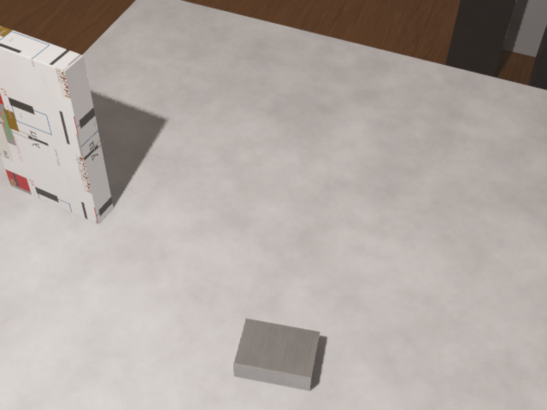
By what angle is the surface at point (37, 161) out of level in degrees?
90
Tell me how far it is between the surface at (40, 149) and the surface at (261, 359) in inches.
11
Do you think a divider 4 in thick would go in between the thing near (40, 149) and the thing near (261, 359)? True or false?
true
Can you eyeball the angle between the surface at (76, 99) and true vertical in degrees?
0
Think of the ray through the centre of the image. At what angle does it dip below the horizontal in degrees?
47
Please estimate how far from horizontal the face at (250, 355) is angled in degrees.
0
